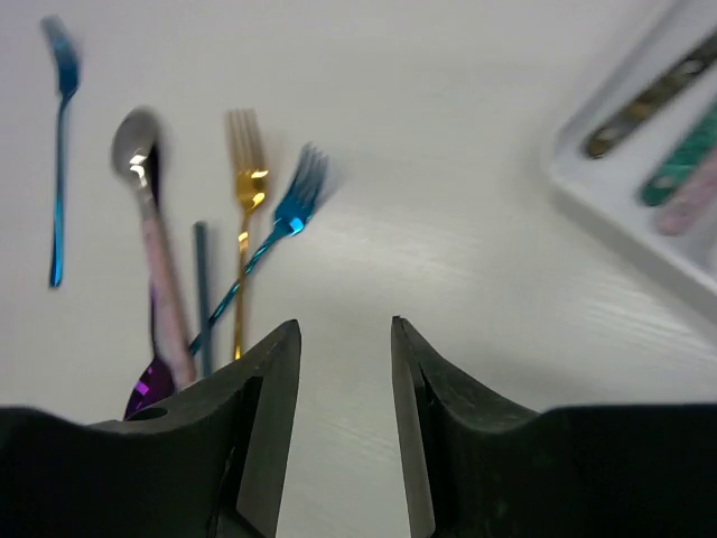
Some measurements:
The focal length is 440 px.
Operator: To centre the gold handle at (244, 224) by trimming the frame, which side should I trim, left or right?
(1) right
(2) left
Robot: 1
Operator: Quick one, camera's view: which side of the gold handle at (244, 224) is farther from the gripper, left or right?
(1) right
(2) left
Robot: 2
